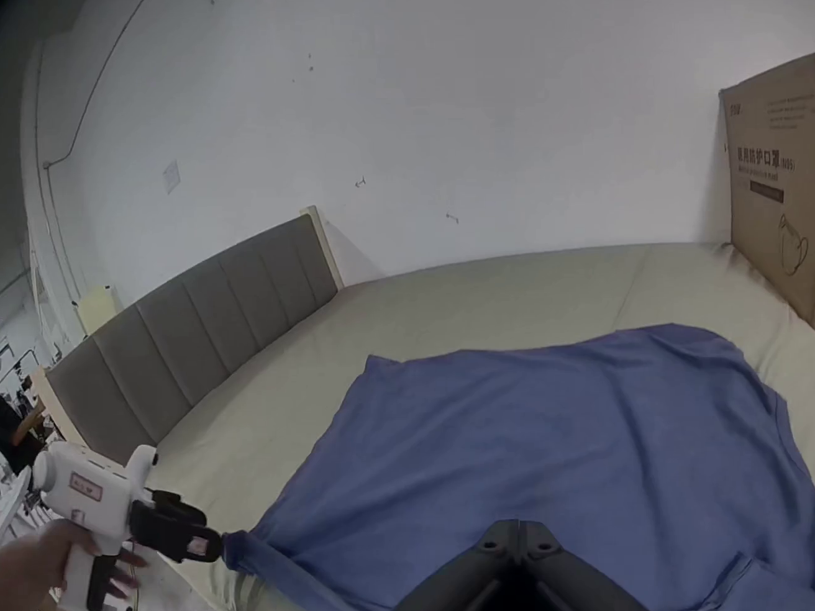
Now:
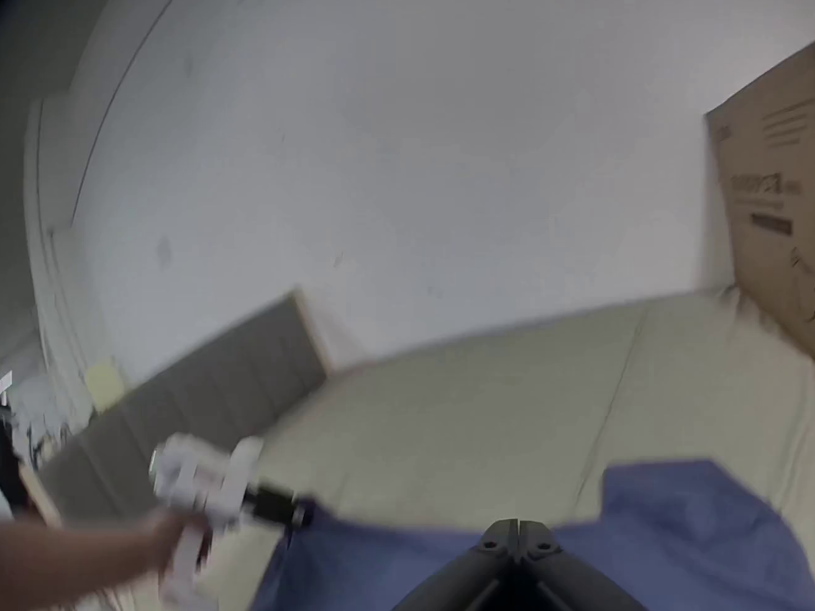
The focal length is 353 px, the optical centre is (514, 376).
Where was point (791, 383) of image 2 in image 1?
[768, 319]
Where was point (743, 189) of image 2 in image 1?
[746, 160]
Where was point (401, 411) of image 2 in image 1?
[421, 317]
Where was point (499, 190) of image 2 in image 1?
[524, 131]
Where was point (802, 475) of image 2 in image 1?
[770, 379]
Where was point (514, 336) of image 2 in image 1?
[525, 263]
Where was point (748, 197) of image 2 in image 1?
[750, 166]
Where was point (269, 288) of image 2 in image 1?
[284, 207]
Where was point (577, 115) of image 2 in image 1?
[605, 72]
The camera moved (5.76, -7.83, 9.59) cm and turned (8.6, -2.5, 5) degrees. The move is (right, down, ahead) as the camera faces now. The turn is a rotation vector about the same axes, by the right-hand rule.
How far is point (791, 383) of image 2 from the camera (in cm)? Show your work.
In image 1: (768, 319)
Lens distortion: too large to triangulate
Estimated depth ≈ 44.0 cm
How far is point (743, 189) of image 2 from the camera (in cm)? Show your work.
In image 1: (746, 160)
Lens distortion: too large to triangulate
Estimated depth ≈ 64.4 cm
